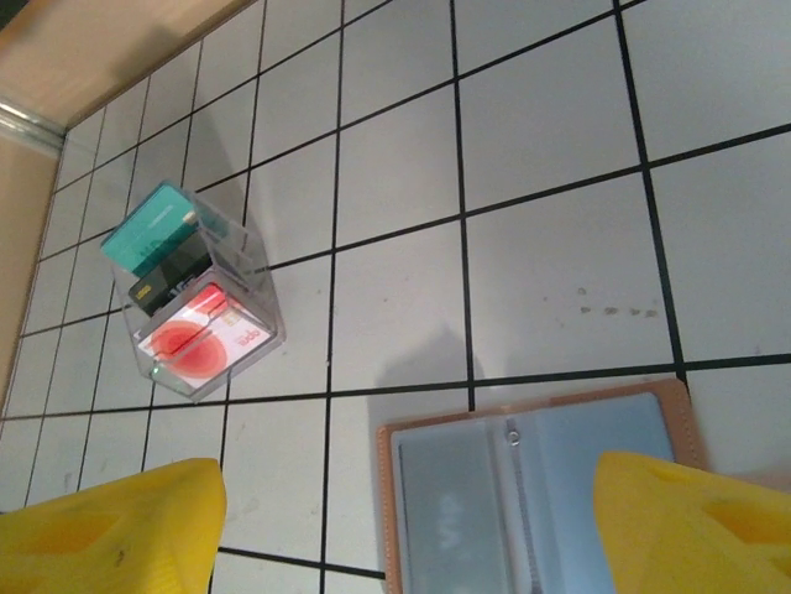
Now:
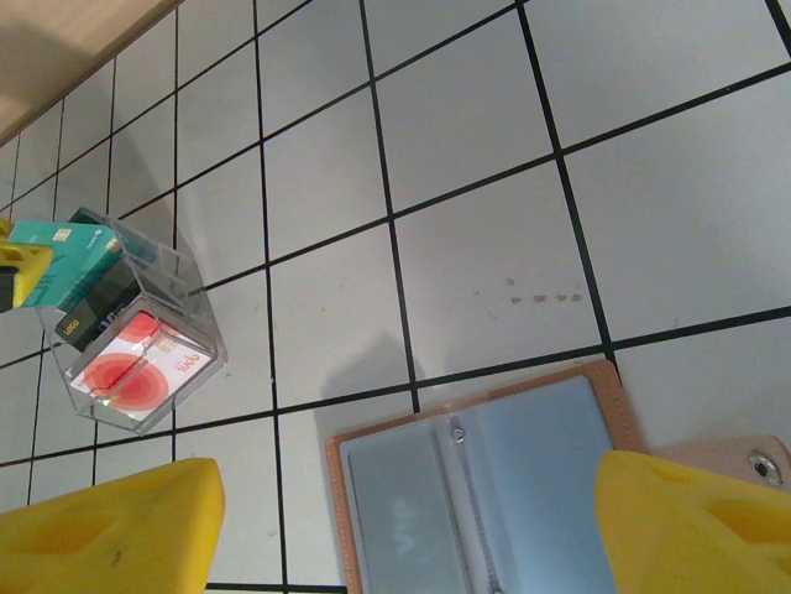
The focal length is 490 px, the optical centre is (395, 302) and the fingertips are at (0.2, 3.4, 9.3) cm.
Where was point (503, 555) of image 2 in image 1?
[549, 562]
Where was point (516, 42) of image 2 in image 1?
[610, 50]
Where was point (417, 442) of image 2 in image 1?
[471, 440]
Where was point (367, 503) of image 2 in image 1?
[414, 494]
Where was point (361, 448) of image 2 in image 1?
[413, 439]
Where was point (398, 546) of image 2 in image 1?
[442, 540]
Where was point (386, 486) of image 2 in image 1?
[435, 480]
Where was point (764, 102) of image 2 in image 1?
out of view
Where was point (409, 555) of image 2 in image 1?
[453, 550]
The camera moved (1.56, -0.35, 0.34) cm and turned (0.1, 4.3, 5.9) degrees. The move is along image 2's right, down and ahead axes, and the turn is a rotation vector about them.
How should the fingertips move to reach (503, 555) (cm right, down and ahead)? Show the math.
Match in image 1: (549, 562)
Lens distortion: small
Without the rotation = (549, 562) rotated by (-0.1, -4.3, -5.9) degrees = (535, 542)
Disparity in x = 535 - 503 = 32 px
Pixels from centre = 535 - 395 = 140 px
Depth = (focal length * move right - pixels from centre * move ahead) / disparity = (490 * 1.56 - 140 * 0.34) / 32 = (764.4 - 47.6) / 32 = 716.8 / 32 = 22.4 cm
Right of the camera = (x - centre x) * depth / focal length = (503 - 395) * 22.4 / 490 = 4.9 cm
Down from the camera = (y - centre y) * depth / focal length = (555 - 302) * 22.4 / 490 = 11.6 cm
Offset = (right, down, depth) - fingertips = (4.9, 11.6, 22.4) - (0.2, 3.4, 9.3) = (4.7, 8.2, 13.1) cm
If I closed now, would that point be between the fingertips? no
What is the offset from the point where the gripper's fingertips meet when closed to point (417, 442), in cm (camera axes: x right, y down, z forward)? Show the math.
Match in image 1: (471, 440)
Lens distortion: small
Without the rotation = (471, 440) rotated by (-0.1, -4.3, -5.9) degrees = (447, 433)
Disparity in x = 447 - 417 = 30 px
Pixels from centre = 447 - 395 = 52 px
Depth = (focal length * move right - pixels from centre * move ahead) / disparity = (490 * 1.56 - 52 * 0.34) / 30 = (764.4 - 17.68) / 30 = 746.72 / 30 = 24.9 cm
Right of the camera = (x - centre x) * depth / focal length = (417 - 395) * 24.9 / 490 = 1.1 cm
Down from the camera = (y - centre y) * depth / focal length = (442 - 302) * 24.9 / 490 = 7.1 cm
Offset = (right, down, depth) - fingertips = (1.1, 7.1, 24.9) - (0.2, 3.4, 9.3) = (0.9, 3.7, 15.6) cm
If I closed now, would that point be between the fingertips? no
